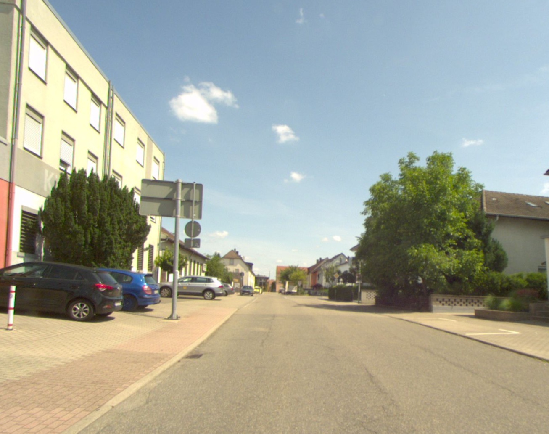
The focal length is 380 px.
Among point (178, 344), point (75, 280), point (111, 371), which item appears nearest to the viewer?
point (111, 371)

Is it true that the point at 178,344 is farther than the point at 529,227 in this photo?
No

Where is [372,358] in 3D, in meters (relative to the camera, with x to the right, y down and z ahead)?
(2.11, 2.99, 7.60)

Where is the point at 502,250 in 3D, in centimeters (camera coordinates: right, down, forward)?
(1441, 193, 2190)

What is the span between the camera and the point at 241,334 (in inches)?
454

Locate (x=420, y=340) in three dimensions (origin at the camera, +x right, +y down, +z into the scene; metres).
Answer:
(4.16, 3.46, 9.96)

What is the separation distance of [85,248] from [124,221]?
180 centimetres

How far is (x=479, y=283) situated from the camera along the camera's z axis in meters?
20.1

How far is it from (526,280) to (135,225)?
20938 millimetres

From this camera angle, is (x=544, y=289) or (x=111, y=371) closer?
(x=111, y=371)

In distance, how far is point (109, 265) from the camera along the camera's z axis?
53.9 ft

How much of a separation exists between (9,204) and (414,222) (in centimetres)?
1948

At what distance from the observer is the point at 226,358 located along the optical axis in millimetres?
8355

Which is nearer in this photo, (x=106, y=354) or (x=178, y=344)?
(x=106, y=354)

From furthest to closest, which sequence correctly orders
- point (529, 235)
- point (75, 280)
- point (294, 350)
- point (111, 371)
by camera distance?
point (529, 235) > point (75, 280) > point (294, 350) > point (111, 371)

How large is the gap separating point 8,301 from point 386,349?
26.9ft

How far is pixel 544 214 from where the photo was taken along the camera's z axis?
78.3 ft

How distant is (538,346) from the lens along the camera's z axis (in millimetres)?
8056

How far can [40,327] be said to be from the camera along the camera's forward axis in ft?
34.2

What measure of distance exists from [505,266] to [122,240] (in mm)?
21197

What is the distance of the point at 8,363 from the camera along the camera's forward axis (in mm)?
6930

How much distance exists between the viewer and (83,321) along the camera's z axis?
36.0ft

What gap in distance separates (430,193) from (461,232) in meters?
4.25
